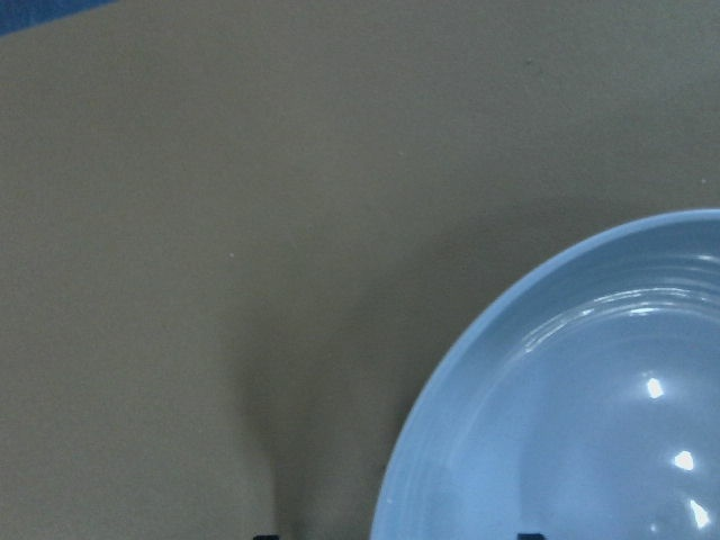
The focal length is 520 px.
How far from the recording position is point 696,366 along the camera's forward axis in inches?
6.44

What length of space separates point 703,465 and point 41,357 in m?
0.200

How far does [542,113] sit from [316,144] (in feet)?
0.238

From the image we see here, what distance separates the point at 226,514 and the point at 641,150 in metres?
0.173

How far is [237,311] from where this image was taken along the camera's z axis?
0.153m

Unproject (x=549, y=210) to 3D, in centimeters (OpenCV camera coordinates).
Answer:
(6.0, -2.0, 16.7)

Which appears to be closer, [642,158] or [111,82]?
[111,82]

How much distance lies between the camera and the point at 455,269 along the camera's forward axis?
0.534 feet

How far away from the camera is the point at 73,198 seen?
14.6 cm

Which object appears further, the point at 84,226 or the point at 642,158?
the point at 642,158

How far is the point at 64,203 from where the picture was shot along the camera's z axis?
145mm

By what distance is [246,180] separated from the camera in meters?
0.153

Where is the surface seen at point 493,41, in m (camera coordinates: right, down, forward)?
(0.041, -0.072, 0.163)

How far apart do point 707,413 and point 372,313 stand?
0.109 metres

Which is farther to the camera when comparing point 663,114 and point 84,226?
point 663,114

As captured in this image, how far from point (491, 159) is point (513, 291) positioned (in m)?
0.043

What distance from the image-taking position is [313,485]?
0.157 metres

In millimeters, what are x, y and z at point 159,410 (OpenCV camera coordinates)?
(-58, 39, 150)

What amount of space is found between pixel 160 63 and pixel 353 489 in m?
0.137

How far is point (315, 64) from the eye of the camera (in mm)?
155

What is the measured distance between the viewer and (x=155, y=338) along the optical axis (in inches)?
5.89
